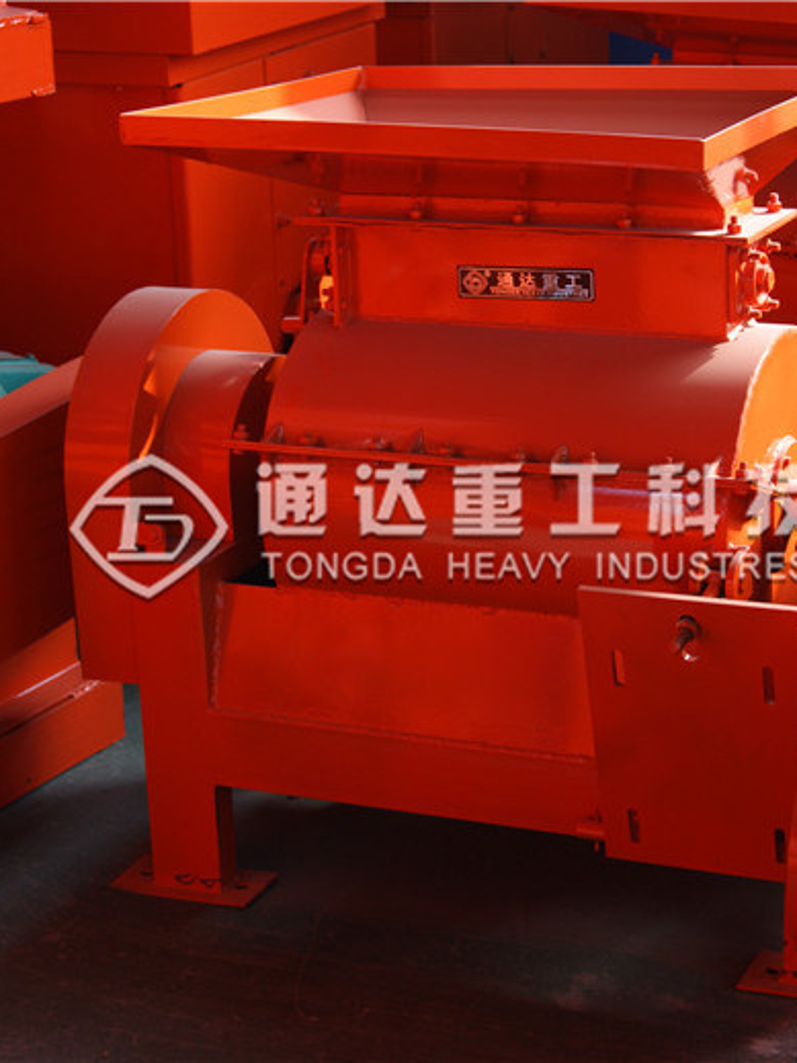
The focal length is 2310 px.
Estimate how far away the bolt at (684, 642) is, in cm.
288.9
